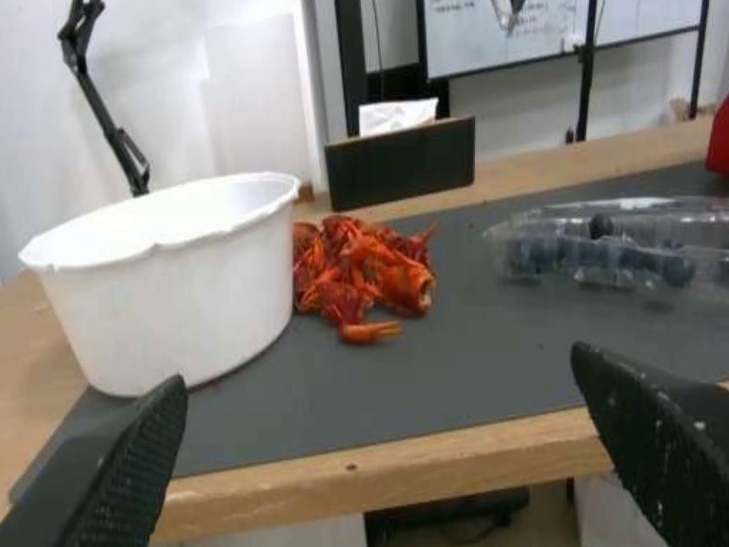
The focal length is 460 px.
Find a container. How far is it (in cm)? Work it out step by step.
Pixel: (167, 283)
Edge pixels: (61, 322), (291, 254)
Apparent span = √((291 − 61)² + (322 − 254)²) = 240 px
Real span ≈ 17.6 cm
Distance from the camera = focal length × real span / apparent span = 460 × 17.6 / 240 = 33.7 cm
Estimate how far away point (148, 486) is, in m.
0.094
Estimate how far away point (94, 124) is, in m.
0.824
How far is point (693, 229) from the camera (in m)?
0.374
